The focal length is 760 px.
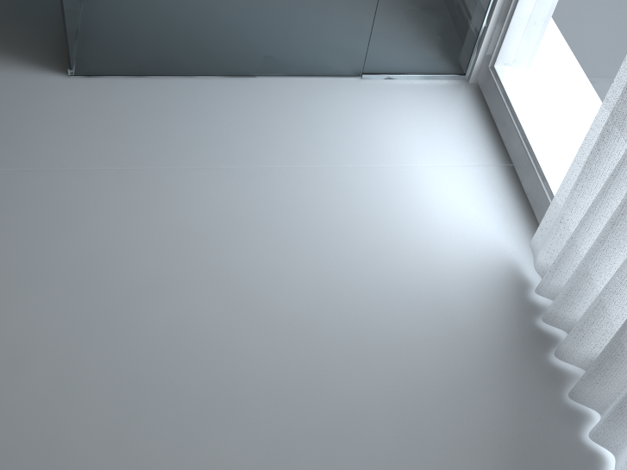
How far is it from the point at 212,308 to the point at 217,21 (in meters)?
0.80

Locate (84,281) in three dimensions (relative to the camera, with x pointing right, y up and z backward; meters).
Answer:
(-0.51, -0.10, -1.69)

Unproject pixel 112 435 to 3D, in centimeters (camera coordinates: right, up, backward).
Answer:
(-38, -38, -149)

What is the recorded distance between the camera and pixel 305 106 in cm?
214

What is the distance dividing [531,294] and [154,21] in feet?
3.88

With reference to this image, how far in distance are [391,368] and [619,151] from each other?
2.09 ft

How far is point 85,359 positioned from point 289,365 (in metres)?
0.42

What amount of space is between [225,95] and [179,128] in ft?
0.61

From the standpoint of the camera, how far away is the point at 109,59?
2.06 metres

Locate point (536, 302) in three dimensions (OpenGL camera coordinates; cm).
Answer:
(52, -15, -181)

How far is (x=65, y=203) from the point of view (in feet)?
5.95

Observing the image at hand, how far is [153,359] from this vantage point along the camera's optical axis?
5.24ft

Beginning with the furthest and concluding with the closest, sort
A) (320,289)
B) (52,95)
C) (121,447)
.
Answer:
(52,95) > (320,289) > (121,447)

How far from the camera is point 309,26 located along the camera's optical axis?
6.78 ft

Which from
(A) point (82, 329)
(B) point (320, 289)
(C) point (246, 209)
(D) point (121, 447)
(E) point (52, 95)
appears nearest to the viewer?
(D) point (121, 447)

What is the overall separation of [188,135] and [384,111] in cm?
57

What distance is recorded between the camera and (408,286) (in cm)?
179

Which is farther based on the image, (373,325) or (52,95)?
(52,95)

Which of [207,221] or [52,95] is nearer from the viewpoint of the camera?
[207,221]

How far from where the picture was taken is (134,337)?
5.32ft

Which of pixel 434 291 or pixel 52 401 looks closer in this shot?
pixel 52 401

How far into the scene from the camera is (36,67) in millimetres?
2099

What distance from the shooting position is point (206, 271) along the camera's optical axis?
1.75 metres
